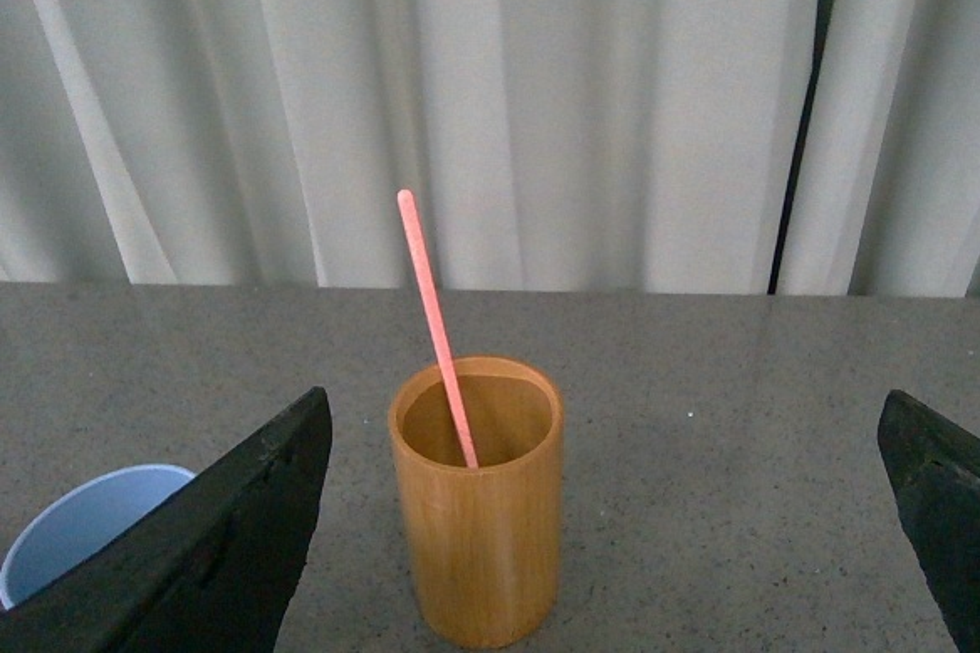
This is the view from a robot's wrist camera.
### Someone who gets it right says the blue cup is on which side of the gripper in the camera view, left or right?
left

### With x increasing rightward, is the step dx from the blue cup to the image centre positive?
yes

